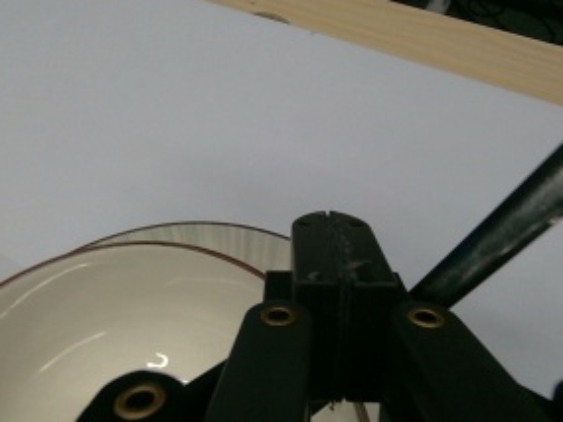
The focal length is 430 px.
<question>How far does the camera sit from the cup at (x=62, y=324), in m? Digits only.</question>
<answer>0.119</answer>
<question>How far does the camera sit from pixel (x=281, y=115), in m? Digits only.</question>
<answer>0.244</answer>
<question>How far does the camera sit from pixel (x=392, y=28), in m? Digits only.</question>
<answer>0.325</answer>
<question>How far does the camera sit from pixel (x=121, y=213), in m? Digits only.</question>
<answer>0.210</answer>
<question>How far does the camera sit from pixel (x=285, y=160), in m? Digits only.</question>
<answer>0.225</answer>
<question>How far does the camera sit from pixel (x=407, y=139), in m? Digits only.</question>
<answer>0.232</answer>
